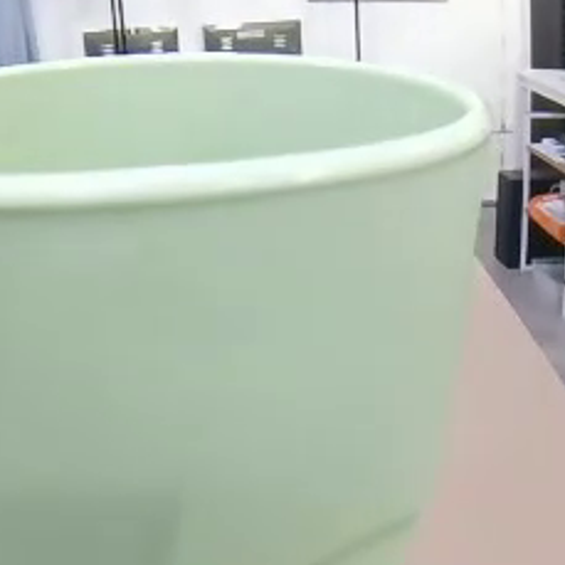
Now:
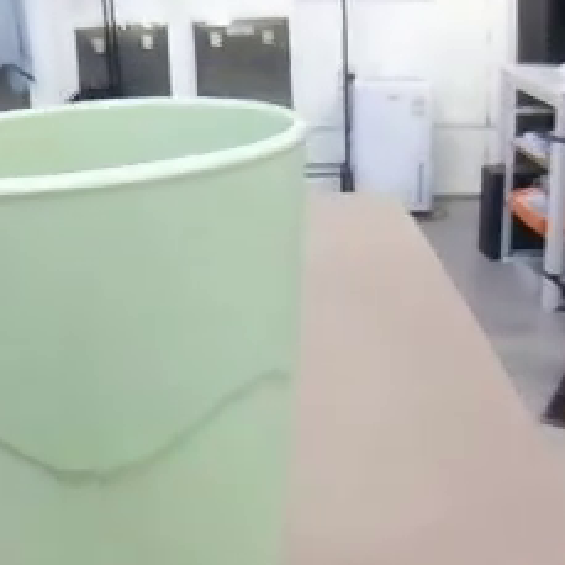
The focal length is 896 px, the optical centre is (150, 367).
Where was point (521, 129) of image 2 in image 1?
[538, 134]
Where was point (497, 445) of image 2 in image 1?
out of view
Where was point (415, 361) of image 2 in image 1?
[474, 394]
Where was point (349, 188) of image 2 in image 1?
hidden
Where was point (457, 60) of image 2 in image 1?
[471, 65]
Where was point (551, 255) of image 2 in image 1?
out of view
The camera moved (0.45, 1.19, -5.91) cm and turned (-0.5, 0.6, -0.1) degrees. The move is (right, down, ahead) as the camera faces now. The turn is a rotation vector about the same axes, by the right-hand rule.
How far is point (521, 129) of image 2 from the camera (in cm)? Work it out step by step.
Same point in image 1: (538, 134)
Lens distortion: too large to triangulate
Depth by eye ≈ 296.5 cm
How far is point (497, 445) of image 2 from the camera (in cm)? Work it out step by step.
Same point in image 1: out of view, so can't triangulate
Depth by eye ≈ 35.0 cm
